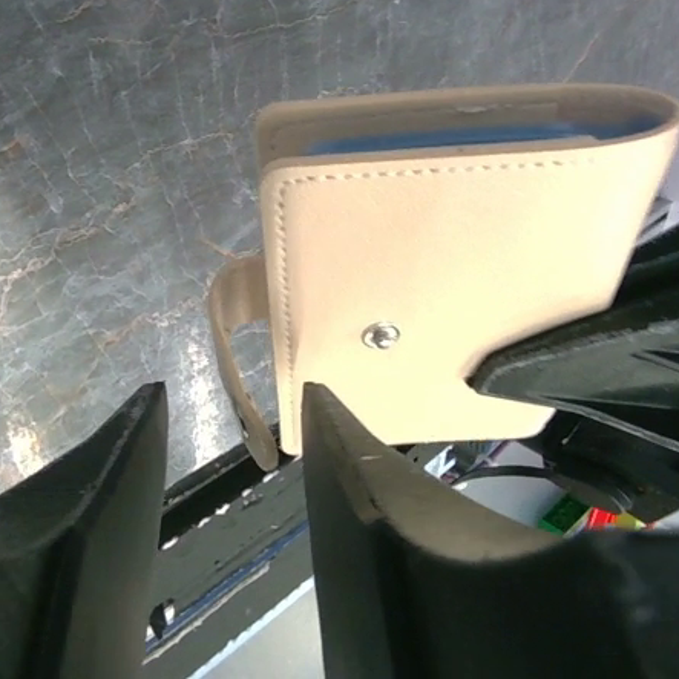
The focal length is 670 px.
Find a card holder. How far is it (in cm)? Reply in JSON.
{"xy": [454, 200], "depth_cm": 11.9}
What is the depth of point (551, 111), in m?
0.119
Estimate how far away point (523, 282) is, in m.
0.139
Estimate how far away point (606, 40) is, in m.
0.420
